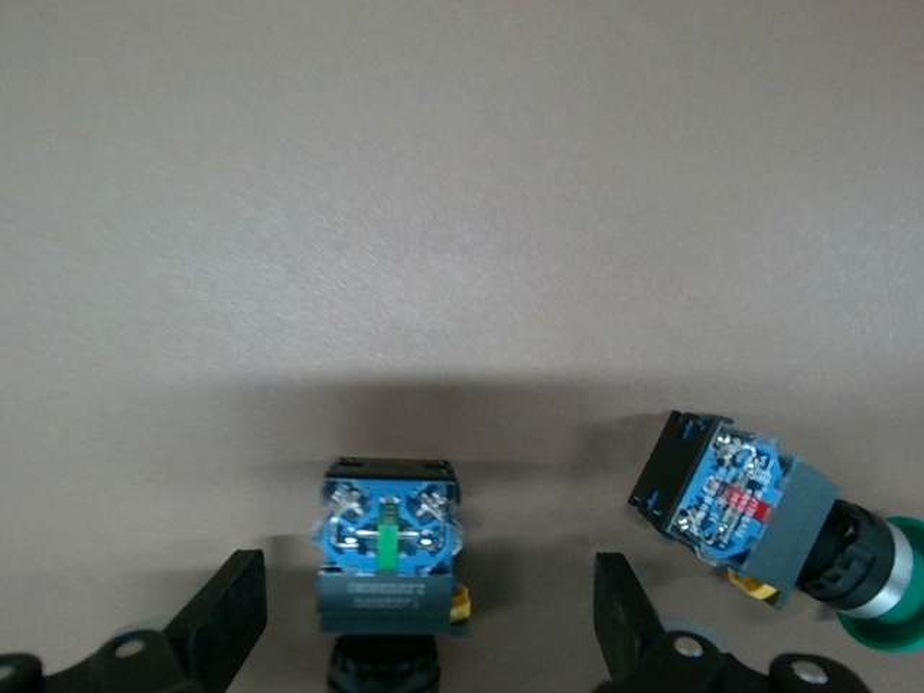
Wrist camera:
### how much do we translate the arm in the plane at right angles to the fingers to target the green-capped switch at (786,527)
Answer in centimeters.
9.3 cm right and 1.9 cm up.

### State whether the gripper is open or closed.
open

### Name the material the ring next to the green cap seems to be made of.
silvery metal

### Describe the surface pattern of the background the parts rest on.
plain, with a fine grain

